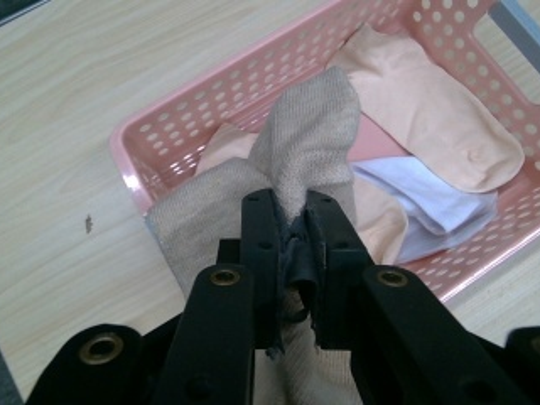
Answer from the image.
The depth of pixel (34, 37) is 343 mm.
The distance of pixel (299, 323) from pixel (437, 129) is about 288 mm.
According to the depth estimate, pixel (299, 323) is 95 mm from the camera.
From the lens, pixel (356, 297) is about 78 mm away.
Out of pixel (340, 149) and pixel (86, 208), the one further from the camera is pixel (86, 208).
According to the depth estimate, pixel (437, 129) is 327 mm from the camera.
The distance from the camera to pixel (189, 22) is 350 mm.
